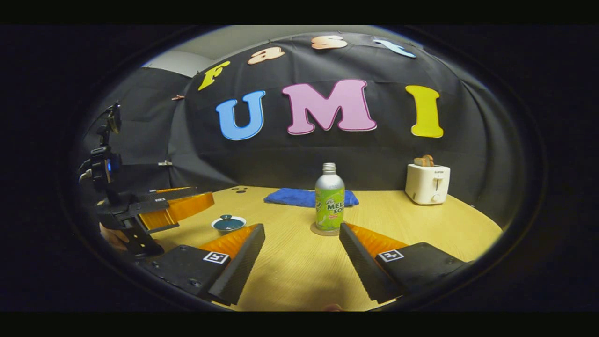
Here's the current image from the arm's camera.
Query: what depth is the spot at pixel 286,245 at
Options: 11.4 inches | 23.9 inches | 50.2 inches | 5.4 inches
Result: 11.4 inches
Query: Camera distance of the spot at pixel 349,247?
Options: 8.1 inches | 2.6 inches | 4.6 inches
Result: 4.6 inches
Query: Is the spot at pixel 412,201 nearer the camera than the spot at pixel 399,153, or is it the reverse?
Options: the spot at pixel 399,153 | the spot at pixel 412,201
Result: the spot at pixel 412,201
